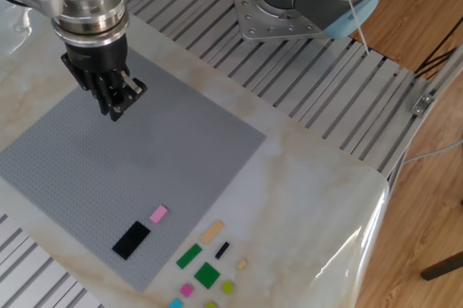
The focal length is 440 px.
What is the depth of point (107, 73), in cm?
55.5
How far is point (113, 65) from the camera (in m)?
0.532
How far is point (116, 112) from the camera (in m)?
0.629
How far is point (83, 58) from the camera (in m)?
0.513
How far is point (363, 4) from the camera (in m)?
0.839
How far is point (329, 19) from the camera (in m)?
0.877
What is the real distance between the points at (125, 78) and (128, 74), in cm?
0.8
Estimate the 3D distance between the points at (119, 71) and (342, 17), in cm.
51.7
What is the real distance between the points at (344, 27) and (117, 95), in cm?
50.5
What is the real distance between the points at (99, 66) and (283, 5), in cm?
59.8
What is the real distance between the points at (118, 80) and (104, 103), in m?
0.094
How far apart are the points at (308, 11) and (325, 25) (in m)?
0.048
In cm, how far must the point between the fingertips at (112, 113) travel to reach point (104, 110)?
1.5
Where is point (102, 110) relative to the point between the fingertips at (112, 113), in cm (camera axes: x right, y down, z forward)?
-1.3, -0.5, -1.3
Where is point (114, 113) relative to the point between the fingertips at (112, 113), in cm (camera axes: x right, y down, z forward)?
0.7, 0.1, -2.3
